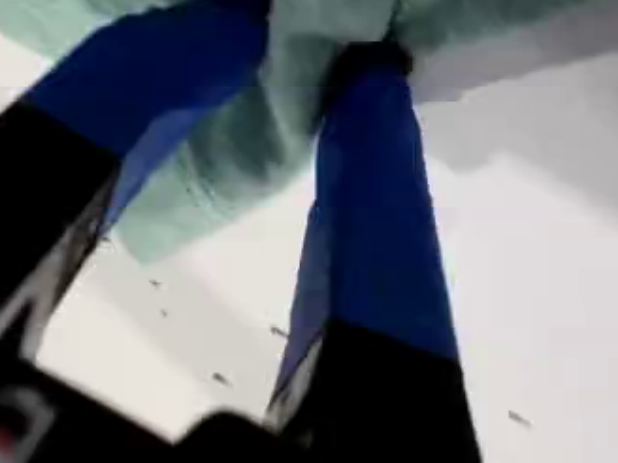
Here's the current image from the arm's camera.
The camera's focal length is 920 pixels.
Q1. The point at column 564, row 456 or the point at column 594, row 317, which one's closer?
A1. the point at column 594, row 317

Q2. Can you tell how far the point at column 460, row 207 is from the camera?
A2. approximately 6.2 inches

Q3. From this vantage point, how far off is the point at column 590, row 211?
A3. approximately 5.7 inches

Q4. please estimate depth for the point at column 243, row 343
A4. approximately 9.2 inches

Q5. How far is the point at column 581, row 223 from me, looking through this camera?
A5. approximately 5.8 inches

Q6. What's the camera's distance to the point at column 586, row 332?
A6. approximately 6.3 inches

